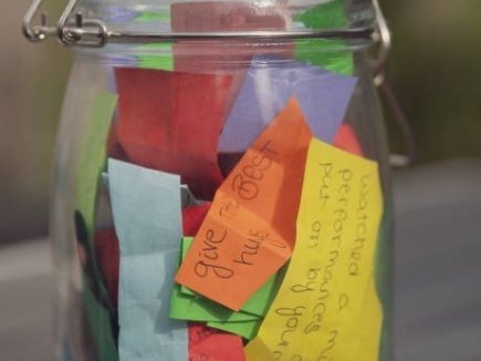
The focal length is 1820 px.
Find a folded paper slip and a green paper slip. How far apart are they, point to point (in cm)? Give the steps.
Folded paper slip: pixel (251, 216), depth ~ 56.0 cm
Green paper slip: pixel (93, 176), depth ~ 58.1 cm
Gap in the image plane ~ 5.3 cm
Depth gap = 58.1 - 56.0 = 2.1 cm
Straight-line distance = sqrt(gap in the image plane**2 + depth gap**2) = sqrt(5.3**2 + 2.1**2) = 5.7 cm
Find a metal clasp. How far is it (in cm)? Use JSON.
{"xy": [102, 34], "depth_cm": 57.5}
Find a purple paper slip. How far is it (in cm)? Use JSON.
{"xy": [276, 94], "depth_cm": 57.2}
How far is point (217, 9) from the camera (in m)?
0.572
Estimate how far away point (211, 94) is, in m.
0.566
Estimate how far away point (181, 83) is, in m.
0.566
